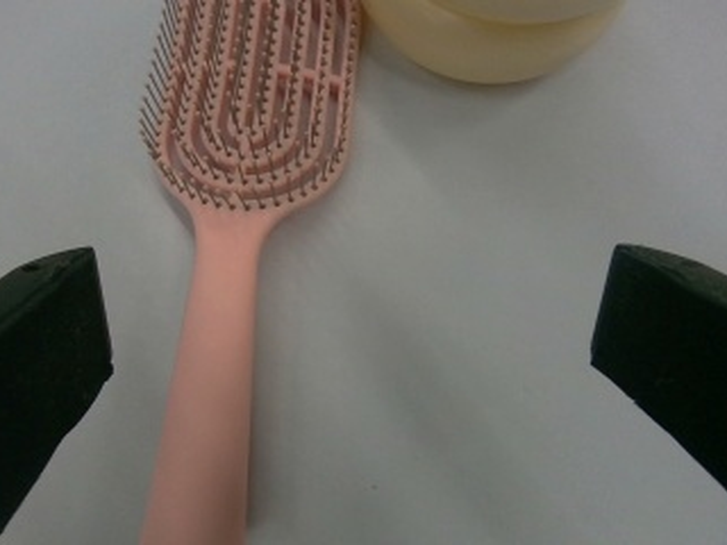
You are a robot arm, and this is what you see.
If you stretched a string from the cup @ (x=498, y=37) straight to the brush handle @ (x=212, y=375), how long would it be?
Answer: 14.6 centimeters.
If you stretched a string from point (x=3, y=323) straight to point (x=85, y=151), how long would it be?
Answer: 14.5 centimeters.
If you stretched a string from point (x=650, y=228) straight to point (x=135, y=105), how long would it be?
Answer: 20.2 centimeters.
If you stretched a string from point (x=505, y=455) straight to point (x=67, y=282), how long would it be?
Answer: 15.0 centimeters.
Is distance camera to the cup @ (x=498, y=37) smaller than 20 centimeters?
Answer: Yes.
